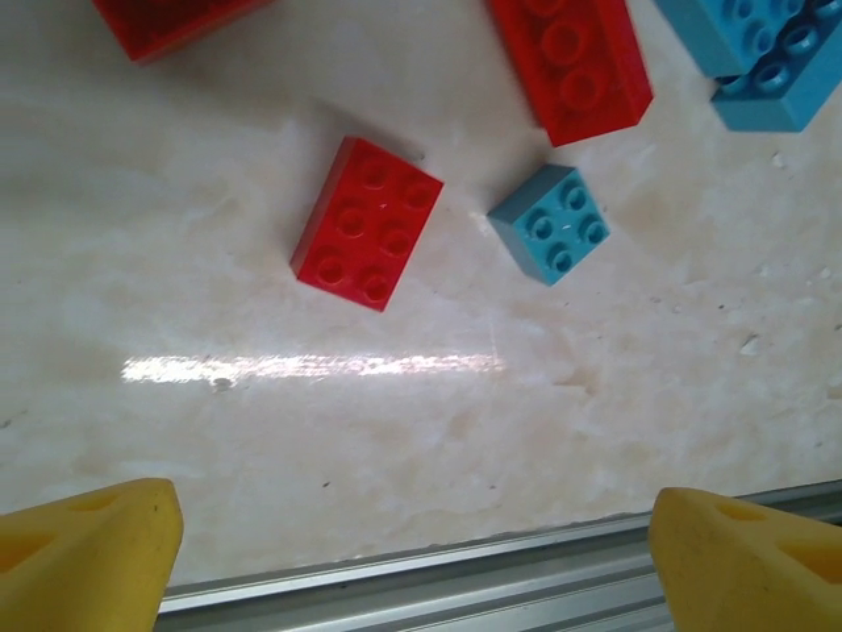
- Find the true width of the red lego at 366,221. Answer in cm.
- Approx. 3.4 centimetres.
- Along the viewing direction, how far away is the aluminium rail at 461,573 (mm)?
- Approx. 267 millimetres.
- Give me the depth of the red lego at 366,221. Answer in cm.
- Approx. 15.9 centimetres.
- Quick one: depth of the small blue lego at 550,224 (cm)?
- Approx. 18.2 centimetres.
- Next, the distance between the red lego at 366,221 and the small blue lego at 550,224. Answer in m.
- Approx. 0.067 metres.
